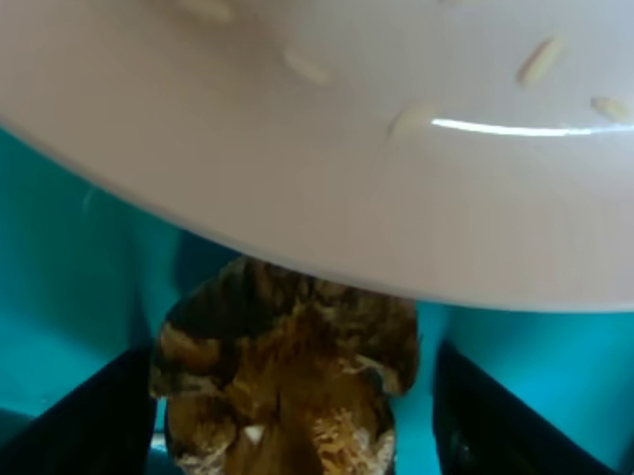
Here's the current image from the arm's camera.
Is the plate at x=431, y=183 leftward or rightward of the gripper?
right
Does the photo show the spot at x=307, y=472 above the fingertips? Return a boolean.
false
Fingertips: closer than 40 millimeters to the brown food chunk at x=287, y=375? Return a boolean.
true
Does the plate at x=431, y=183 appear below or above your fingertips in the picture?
above
